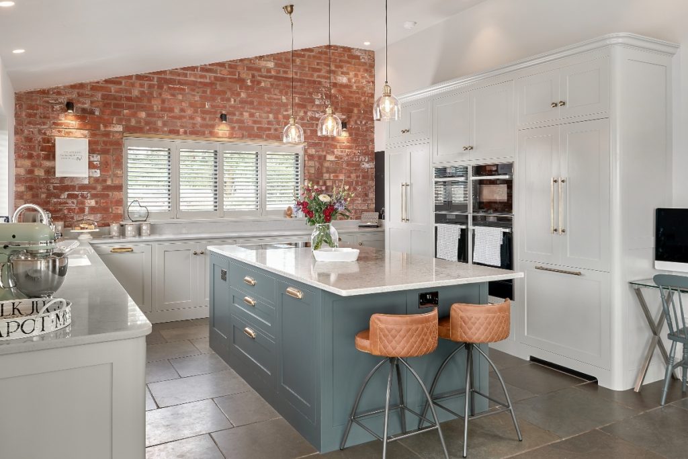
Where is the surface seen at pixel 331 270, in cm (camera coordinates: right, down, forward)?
(-8, 26, 342)

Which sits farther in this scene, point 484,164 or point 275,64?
point 275,64

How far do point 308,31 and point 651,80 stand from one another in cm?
364

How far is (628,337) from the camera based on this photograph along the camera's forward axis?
12.9 feet

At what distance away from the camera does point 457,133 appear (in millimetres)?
5273

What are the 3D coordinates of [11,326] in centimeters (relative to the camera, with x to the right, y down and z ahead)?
(-115, 34, 186)

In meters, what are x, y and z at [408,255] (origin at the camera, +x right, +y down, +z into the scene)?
(0.52, 0.20, 4.32)

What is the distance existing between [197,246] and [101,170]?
1.39m

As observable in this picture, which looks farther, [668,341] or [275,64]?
[275,64]

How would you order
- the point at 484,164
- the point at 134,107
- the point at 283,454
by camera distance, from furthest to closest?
the point at 134,107 → the point at 484,164 → the point at 283,454

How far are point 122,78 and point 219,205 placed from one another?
6.05ft

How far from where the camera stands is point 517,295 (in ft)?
15.4

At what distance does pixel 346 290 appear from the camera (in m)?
2.75

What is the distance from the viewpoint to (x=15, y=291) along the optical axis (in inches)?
89.0

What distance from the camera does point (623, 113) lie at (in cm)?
385

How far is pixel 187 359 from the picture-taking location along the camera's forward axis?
468 centimetres

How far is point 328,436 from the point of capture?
299 centimetres

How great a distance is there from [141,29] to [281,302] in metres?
2.49

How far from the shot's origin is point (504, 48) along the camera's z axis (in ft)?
18.2

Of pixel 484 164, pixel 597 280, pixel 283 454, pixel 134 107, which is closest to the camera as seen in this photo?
pixel 283 454

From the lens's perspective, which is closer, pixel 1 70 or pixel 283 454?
pixel 283 454

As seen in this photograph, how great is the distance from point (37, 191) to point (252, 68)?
2940 mm

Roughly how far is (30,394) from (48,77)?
4.41m
